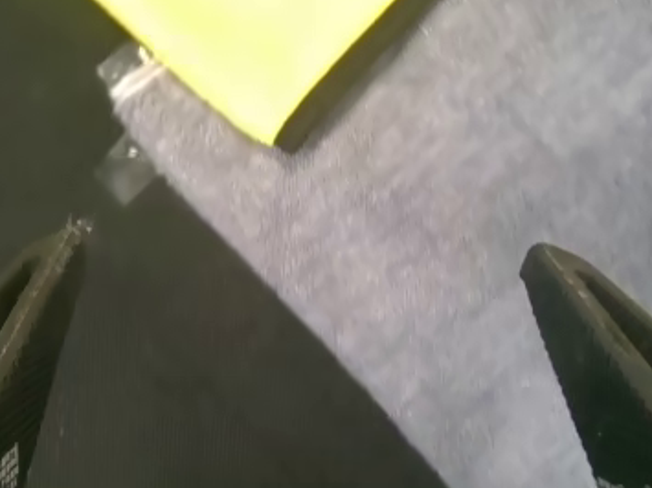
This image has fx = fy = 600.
- point x=72, y=369 distance from viewpoint: 22.6 cm
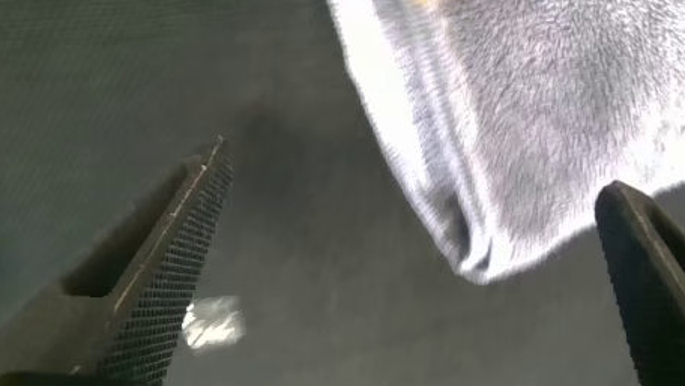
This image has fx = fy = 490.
- point x=138, y=253 distance from viewpoint: 9.0 cm
